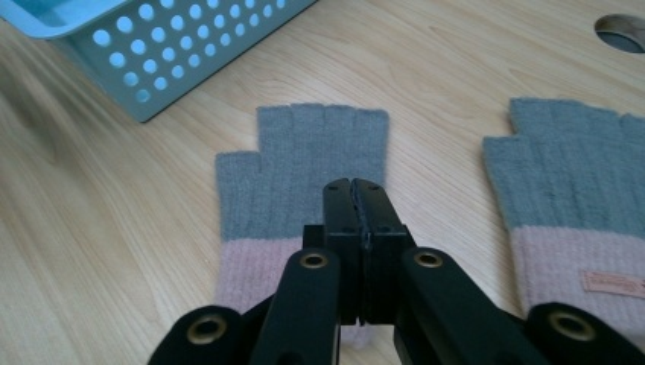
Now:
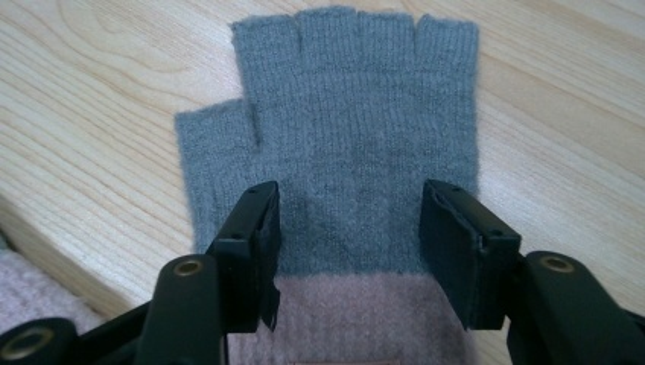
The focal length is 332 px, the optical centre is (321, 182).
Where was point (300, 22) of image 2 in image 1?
[549, 104]
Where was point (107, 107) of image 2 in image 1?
[426, 128]
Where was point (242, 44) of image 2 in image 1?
[511, 110]
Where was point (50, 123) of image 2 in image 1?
[393, 131]
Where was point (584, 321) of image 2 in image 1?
on the gripper
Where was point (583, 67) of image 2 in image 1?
out of view
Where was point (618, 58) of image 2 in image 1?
out of view
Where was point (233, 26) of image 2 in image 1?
[503, 100]
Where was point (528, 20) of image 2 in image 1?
out of view
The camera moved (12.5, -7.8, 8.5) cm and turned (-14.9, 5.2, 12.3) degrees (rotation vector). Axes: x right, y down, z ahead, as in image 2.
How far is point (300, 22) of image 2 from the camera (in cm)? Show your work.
Match in image 1: (549, 104)
Lens distortion: small
With the camera's turn undone = (549, 104) rotated by (14.9, -5.2, -12.3) degrees = (499, -36)
Shift in x = 499 - 300 = 199 px
Pixels from centre = 499 - 321 = 178 px
Depth = (focal length * move right - pixels from centre * move ahead) / shift = (332 * 12.5 - 178 * 8.5) / 199 = (4150 - 1513) / 199 = 2637 / 199 = 13.3 cm
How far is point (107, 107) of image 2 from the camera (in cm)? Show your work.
Match in image 1: (426, 128)
Lens distortion: small
With the camera's turn undone = (426, 128) rotated by (14.9, -5.2, -12.3) degrees = (377, 16)
Shift in x = 377 - 107 = 270 px
Pixels from centre = 377 - 321 = 56 px
Depth = (focal length * move right - pixels from centre * move ahead) / shift = (332 * 12.5 - 56 * 8.5) / 270 = (4150 - 476) / 270 = 3674 / 270 = 13.6 cm
